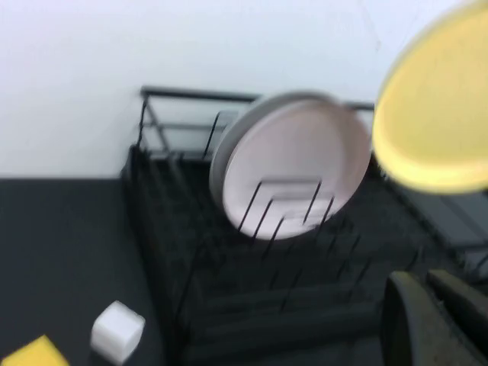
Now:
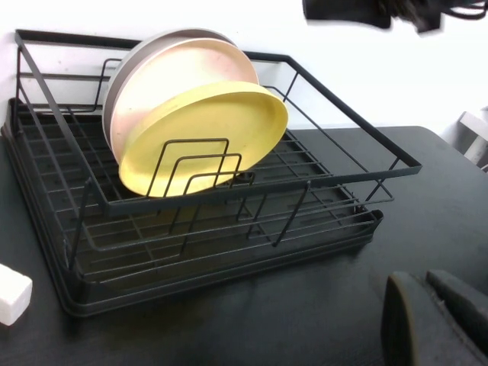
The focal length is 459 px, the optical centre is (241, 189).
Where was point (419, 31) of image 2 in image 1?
out of view
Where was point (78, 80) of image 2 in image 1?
[192, 130]
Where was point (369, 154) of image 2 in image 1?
[480, 209]
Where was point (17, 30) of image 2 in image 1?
[143, 86]
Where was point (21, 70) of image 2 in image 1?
[144, 121]
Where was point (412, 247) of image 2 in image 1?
out of view
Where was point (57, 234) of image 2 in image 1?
[167, 277]
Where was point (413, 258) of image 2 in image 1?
out of view
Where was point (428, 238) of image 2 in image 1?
out of view
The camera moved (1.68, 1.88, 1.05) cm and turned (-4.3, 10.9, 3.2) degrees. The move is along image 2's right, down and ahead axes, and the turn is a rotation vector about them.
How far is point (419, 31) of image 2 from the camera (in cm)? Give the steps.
Same point in image 1: out of view, so can't triangulate
Estimated depth ≈ 37.9 cm
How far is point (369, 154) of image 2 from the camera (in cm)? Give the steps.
Same point in image 1: (480, 209)
Lens distortion: small
With the camera's turn undone = (480, 209) rotated by (4.3, -10.9, -3.2) degrees = (378, 164)
Disparity in y = 164 − 154 = 10 px
Pixels from centre = 164 − 189 = -25 px
Depth = (focal length × move down − pixels from centre × move ahead) ÷ disparity = (459 × 1.88 − (-25) × 1.05) ÷ 10 = (862.92 − (-26.25)) ÷ 10 = 889.17 ÷ 10 = 88.9 cm
